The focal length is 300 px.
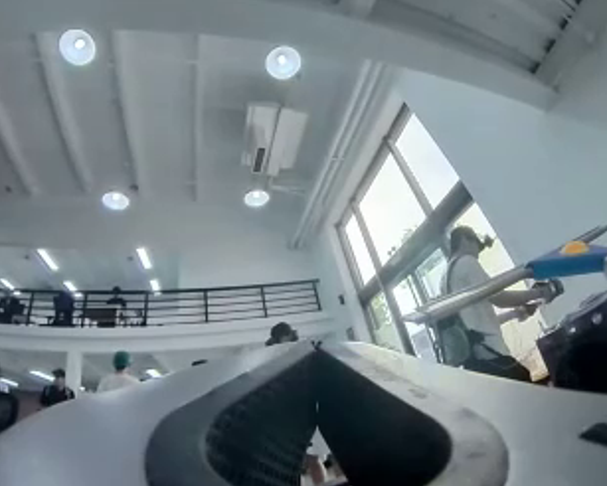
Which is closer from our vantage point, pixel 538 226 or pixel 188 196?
pixel 538 226

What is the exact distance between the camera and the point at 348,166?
5.706 m

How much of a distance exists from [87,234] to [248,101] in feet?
15.798

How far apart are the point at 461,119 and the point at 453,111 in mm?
176

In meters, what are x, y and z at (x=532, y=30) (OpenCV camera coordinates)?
(1.838, -1.624, 1.635)

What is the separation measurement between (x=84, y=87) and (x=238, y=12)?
5.378 meters

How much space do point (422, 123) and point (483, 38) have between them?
6.726 ft

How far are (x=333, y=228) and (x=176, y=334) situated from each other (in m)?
4.127

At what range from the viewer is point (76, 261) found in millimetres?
6163

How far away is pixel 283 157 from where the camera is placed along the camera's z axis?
5823mm

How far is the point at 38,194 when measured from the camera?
6.046m

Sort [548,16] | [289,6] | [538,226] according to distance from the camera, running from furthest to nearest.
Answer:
[538,226] → [548,16] → [289,6]

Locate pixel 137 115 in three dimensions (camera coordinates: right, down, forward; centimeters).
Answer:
(-329.9, -241.5, 511.4)

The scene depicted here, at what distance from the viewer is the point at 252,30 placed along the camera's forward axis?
3.935ft

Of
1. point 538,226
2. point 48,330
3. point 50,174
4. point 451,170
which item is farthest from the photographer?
point 50,174

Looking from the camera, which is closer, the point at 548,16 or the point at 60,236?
the point at 548,16

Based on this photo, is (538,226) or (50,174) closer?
(538,226)

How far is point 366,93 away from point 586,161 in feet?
11.354

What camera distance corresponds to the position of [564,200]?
2.083 metres

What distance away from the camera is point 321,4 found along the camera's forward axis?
1247 millimetres

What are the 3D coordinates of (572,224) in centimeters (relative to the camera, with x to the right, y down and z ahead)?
(228.8, -8.1, 203.7)

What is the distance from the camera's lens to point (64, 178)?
19.311ft

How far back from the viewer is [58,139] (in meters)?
5.063
